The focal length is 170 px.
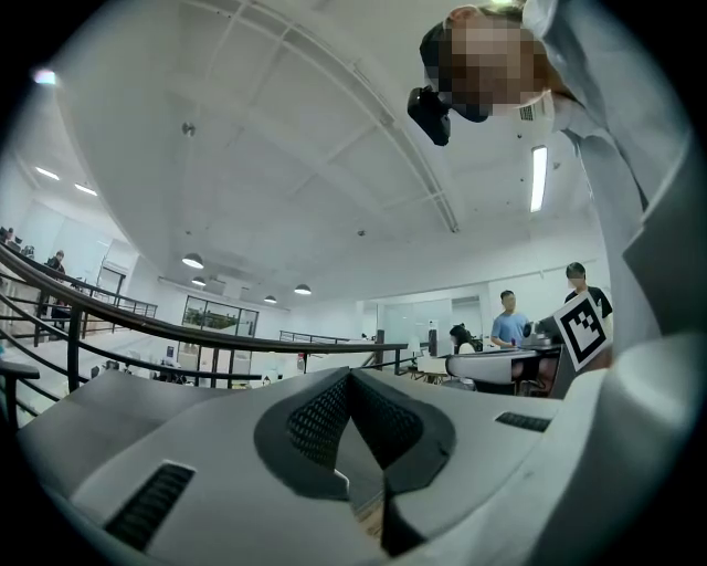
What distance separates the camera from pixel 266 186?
2668 millimetres

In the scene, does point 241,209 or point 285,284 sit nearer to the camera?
point 241,209

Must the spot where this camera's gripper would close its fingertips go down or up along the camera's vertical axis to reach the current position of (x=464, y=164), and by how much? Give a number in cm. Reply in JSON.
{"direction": "up", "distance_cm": 180.6}

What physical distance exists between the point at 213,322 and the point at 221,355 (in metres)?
2.238

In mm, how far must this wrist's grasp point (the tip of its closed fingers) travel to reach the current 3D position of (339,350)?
1348

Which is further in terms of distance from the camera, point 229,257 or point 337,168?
point 229,257

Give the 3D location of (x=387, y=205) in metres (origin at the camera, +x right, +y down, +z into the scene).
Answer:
(0.662, -1.503, 3.062)

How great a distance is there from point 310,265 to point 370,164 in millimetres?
3905

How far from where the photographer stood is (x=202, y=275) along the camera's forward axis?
4.671 metres

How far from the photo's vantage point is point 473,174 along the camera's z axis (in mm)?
2017

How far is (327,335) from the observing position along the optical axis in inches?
208.95

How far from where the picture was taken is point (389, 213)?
129.83 inches

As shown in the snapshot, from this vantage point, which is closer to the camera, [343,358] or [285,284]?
[343,358]

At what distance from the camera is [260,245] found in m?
4.411

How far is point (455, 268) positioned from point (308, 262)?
13.886 ft

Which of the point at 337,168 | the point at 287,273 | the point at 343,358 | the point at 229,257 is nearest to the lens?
the point at 337,168

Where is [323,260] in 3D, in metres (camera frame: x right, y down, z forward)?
(-0.960, -0.687, 5.243)

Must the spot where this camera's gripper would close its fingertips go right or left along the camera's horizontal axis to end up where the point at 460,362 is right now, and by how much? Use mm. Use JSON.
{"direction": "right", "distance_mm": 115}

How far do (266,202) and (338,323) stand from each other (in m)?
3.883

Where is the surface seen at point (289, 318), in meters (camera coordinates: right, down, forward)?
(-2.596, 1.524, 6.532)

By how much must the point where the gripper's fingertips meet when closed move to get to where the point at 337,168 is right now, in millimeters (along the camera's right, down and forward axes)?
(-258, -1856, 2244)

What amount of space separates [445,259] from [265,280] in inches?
253.50

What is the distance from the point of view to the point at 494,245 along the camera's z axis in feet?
9.028

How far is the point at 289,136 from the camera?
71.35 inches

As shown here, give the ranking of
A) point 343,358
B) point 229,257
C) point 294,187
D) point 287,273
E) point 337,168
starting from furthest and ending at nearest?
point 287,273
point 229,257
point 343,358
point 294,187
point 337,168

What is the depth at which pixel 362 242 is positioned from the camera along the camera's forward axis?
4.366 meters

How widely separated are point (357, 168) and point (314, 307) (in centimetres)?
473.6
